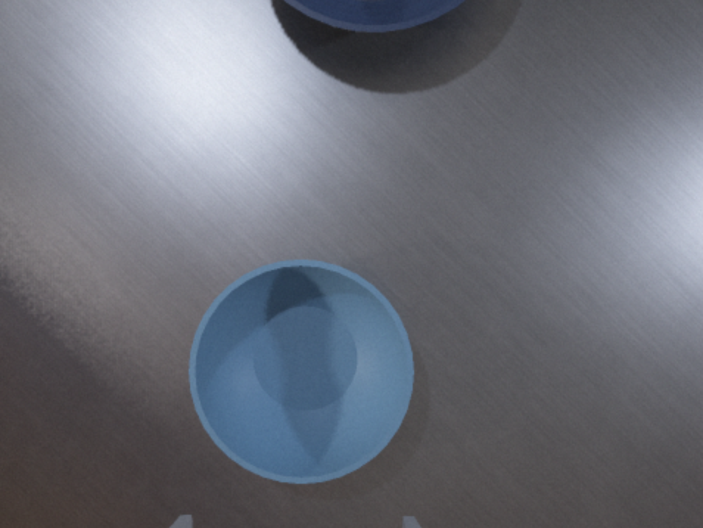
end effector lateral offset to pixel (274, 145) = 0.019m left
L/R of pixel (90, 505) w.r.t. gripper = Left
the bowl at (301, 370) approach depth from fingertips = 0.103m
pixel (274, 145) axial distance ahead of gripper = 0.123m
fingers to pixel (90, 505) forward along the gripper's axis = 0.099m
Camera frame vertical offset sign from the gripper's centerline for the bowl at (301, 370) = Up
